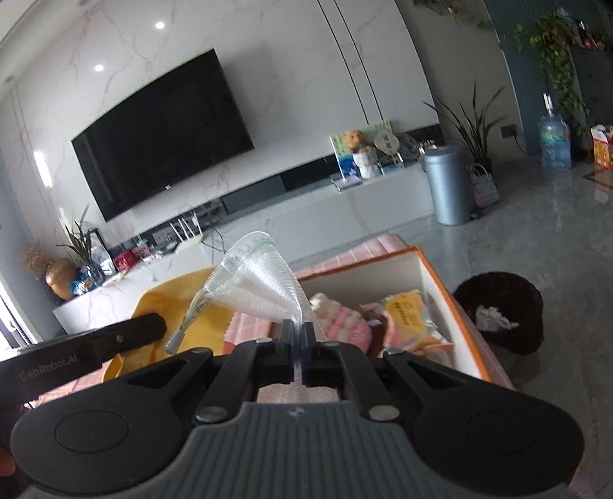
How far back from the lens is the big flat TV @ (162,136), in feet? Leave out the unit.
5.2
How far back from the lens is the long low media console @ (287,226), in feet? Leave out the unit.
5.5
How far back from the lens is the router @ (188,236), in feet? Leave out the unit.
6.1
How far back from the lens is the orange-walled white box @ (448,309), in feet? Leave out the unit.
1.0
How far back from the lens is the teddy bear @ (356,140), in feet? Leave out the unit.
5.4
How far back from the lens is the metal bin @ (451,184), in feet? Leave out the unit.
4.6
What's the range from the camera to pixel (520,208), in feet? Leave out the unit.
4.4
